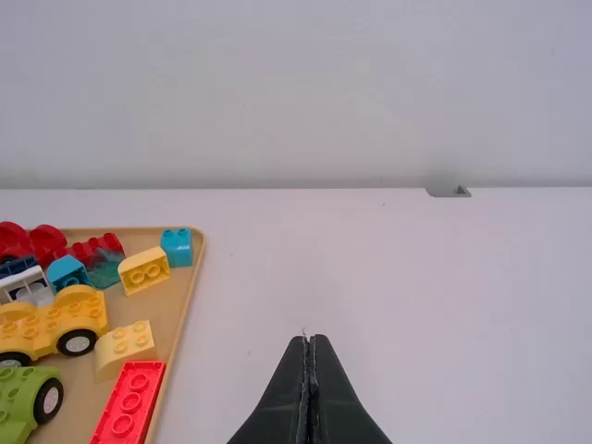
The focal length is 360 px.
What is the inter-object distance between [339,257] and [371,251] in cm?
4.2

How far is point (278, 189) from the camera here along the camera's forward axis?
59.8cm

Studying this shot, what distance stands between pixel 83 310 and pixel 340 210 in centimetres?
32.5

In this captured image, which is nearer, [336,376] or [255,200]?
[336,376]

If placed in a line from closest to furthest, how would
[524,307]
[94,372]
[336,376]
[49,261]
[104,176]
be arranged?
[336,376] → [94,372] → [524,307] → [49,261] → [104,176]

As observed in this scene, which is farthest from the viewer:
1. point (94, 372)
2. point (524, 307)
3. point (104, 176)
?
point (104, 176)

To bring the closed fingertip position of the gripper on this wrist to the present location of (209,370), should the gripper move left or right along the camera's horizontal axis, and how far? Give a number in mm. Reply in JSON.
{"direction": "left", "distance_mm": 77}

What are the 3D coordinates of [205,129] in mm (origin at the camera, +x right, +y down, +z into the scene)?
(-148, -144, 542)

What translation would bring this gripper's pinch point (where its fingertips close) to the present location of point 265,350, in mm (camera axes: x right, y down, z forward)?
(-33, 73, 216)

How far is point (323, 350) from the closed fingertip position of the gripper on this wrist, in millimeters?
14

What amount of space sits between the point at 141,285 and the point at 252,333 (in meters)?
0.133

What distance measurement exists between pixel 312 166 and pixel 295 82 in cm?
13.0

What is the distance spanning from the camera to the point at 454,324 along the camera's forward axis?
0.338m

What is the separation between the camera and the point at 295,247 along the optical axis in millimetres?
434

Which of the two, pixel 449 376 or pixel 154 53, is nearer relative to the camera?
pixel 449 376

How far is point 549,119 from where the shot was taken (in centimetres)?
55.5

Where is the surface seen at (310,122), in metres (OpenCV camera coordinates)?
(0.010, -0.154, 0.542)

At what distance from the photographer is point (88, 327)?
294mm

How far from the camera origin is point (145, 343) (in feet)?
0.948

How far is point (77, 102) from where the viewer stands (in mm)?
512

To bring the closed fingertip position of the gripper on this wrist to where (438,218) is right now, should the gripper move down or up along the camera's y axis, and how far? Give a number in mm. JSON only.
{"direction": "up", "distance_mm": 44}

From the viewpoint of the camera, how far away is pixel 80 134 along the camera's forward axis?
538mm

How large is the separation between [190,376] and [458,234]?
35.3 cm

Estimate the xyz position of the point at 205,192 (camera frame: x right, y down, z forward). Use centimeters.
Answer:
(-14.7, -4.9, 54.3)

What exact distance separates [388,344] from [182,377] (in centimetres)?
17.5

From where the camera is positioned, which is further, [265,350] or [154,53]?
[154,53]

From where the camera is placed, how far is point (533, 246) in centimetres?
44.0
